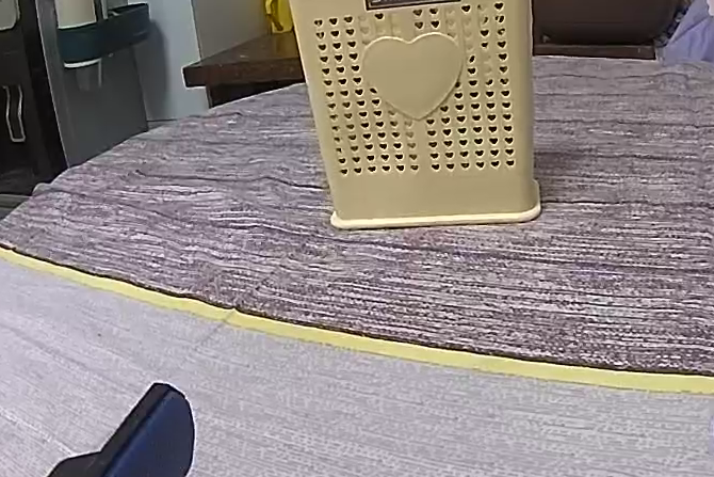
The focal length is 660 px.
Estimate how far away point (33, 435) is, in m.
0.238
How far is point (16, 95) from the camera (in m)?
0.950
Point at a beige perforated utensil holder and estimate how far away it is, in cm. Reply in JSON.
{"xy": [414, 62], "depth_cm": 36.2}
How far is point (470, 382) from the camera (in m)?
0.265
